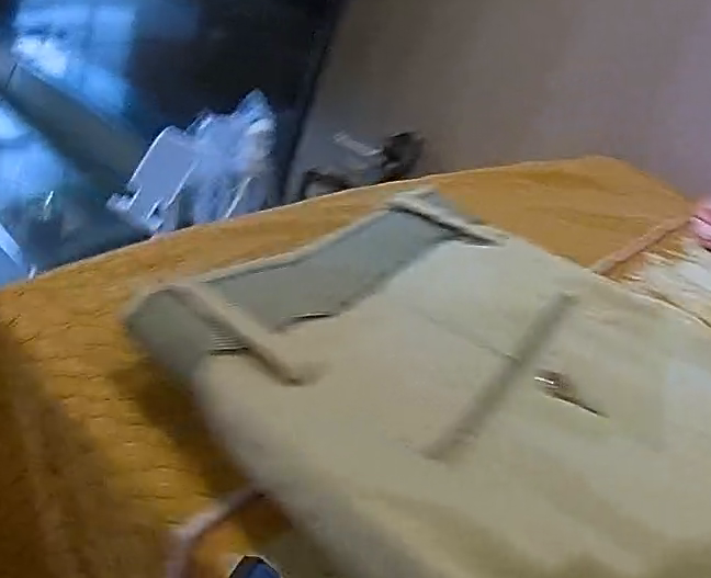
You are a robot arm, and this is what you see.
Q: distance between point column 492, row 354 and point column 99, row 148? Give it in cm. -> approximately 78.1 centimetres
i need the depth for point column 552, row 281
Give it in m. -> approximately 0.284 metres
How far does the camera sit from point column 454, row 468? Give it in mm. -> approximately 172 millimetres
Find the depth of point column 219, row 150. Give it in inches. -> approximately 27.1 inches
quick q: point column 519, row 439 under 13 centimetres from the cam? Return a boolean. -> false
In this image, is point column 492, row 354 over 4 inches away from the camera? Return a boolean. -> true
